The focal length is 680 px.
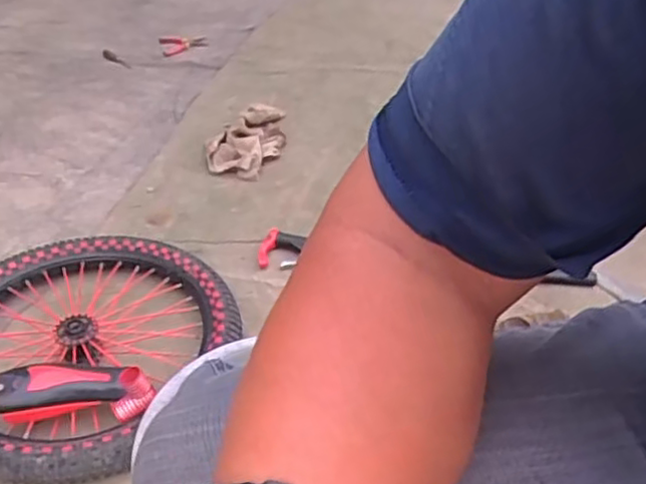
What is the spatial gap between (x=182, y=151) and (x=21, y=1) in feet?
3.267

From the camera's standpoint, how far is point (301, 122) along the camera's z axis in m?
1.492

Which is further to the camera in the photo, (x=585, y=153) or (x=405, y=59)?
(x=405, y=59)

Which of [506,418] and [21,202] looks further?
[21,202]

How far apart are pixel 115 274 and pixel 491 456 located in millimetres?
938

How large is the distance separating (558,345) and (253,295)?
2.589 ft

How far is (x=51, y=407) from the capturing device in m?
0.868

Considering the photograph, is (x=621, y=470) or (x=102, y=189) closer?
(x=621, y=470)

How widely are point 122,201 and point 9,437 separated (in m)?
0.597

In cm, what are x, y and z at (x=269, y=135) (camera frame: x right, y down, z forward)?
(-11.6, -22.1, 143.7)

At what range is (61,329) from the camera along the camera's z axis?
3.238 ft

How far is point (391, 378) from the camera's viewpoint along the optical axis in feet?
0.800

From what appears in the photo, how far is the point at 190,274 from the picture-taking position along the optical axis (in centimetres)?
110.1

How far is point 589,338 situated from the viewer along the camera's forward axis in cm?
38.0

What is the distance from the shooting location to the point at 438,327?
0.858ft

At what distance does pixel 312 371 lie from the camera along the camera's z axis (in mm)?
243

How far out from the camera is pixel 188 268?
3.642 feet

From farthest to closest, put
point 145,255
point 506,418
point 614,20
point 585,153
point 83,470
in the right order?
1. point 145,255
2. point 83,470
3. point 506,418
4. point 585,153
5. point 614,20

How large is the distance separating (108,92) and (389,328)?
5.214 ft

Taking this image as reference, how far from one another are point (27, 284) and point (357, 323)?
3.300 feet

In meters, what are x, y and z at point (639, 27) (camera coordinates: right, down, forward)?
(0.086, -0.059, 0.205)

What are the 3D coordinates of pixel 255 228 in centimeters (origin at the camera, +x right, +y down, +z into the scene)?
(-12.9, -2.4, 126.9)

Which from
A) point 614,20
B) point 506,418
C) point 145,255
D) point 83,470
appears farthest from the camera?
point 145,255
